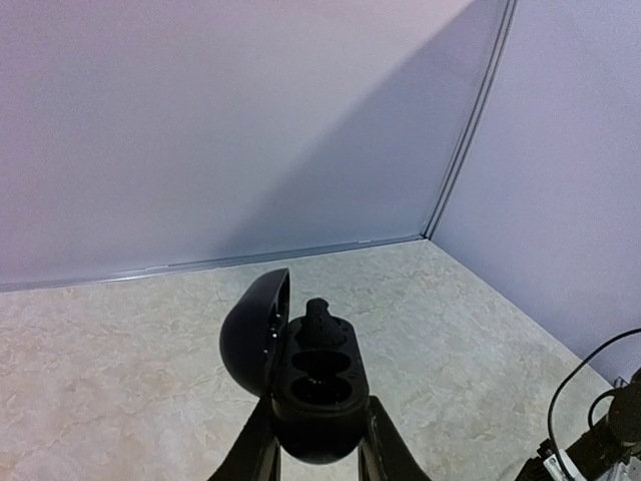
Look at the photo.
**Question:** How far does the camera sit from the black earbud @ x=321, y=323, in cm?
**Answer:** 10.3

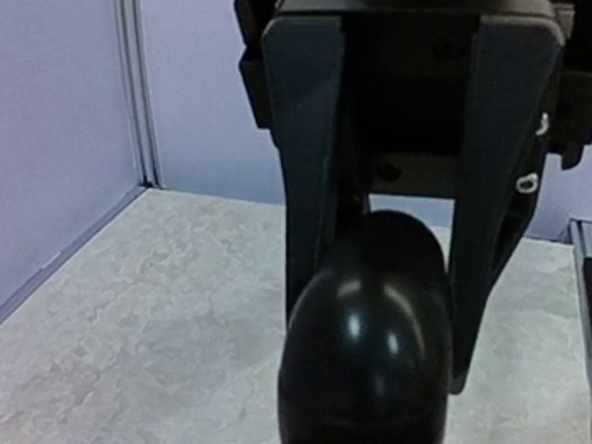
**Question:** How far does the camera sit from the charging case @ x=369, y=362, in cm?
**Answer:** 7.1

